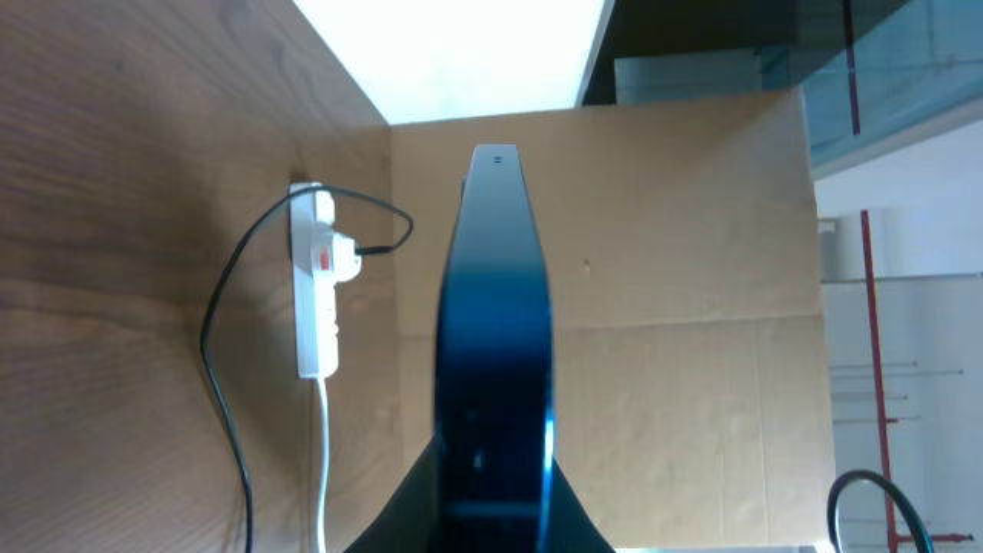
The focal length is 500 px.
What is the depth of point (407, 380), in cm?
97.3
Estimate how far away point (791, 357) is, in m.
0.89
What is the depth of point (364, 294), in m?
0.78
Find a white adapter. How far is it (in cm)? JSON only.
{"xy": [323, 248], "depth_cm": 51.0}
